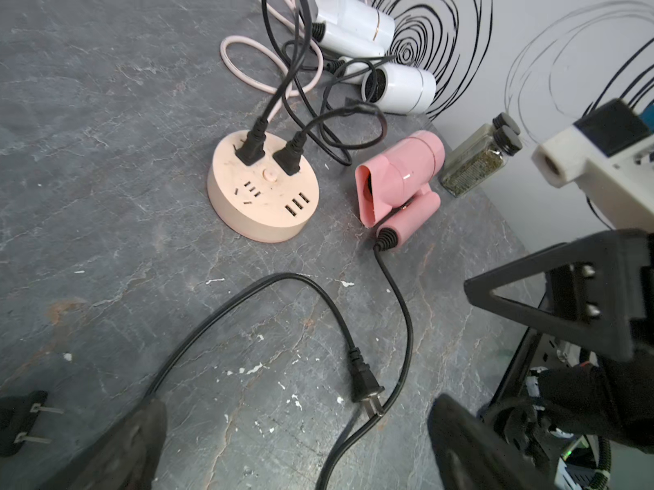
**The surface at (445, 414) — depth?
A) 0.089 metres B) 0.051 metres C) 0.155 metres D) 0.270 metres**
A

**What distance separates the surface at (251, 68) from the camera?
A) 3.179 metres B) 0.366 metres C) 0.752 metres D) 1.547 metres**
B

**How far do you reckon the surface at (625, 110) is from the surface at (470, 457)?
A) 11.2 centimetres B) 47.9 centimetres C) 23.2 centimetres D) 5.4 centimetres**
C

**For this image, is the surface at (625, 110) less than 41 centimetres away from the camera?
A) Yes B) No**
A

